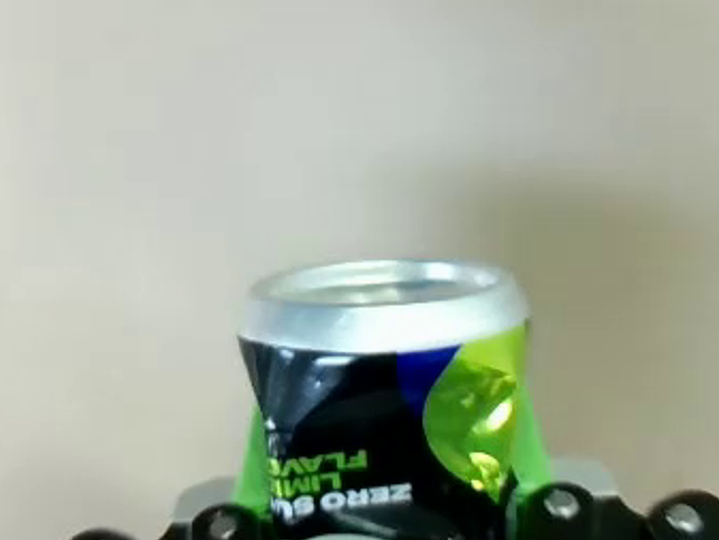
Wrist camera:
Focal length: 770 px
Operator: distance from camera to the dark can seen at (374, 427), in centimetres? No need to be exact. Say it as you would aloud.
Robot: Twelve centimetres.
Operator: distance from camera to the spot at pixel (161, 186), in centimetres? No need to be exact. Say it as you would aloud.
Robot: Twenty-seven centimetres.
Operator: distance from camera to the spot at pixel (617, 199), in centimetres? No need to be exact. Say it as you would aloud.
Robot: Twenty-four centimetres.
Operator: distance from camera to the spot at pixel (434, 159), in centimetres? No need to be exact. Say it as you would aloud.
Robot: Twenty-four centimetres.
Operator: distance from camera to the spot at pixel (461, 197), in centimetres? No need to be exact. Say it as you would aloud.
Robot: Twenty-five centimetres.
Operator: distance from camera to the spot at pixel (56, 195), in centimetres? No need to be exact. Say it as you would aloud.
Robot: Twenty-seven centimetres.
Operator: Is the camera more than 20 centimetres away from the spot at pixel (154, 453)? Reply YES or NO.
Robot: YES.
Operator: camera to the spot at pixel (52, 378) distance pls
Report lengths in centimetres. No need to be exact. Say it as you would aloud.
Robot: Twenty-nine centimetres.
